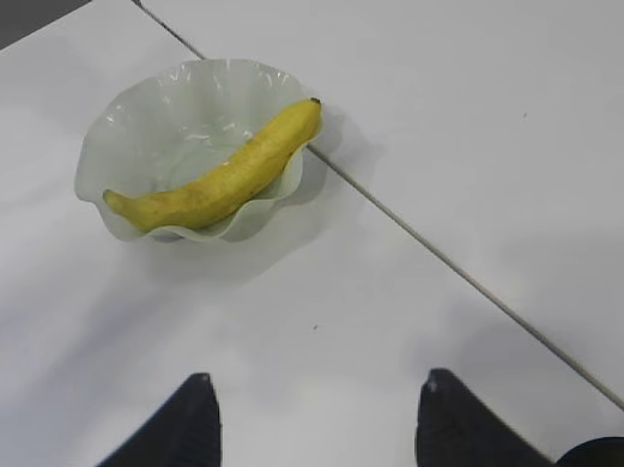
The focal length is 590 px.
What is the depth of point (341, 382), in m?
0.43
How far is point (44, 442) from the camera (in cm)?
44.1
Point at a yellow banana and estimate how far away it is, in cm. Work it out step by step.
Location: (201, 202)
Edges: (129, 221), (313, 135)
Size in the image = √((313 − 129)² + (221 − 135)²) = 203 px
True size ≈ 17.0 cm
Depth = focal length × true size ÷ size in the image = 590 × 17.0 ÷ 203 = 49.4 cm
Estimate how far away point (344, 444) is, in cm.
40.6
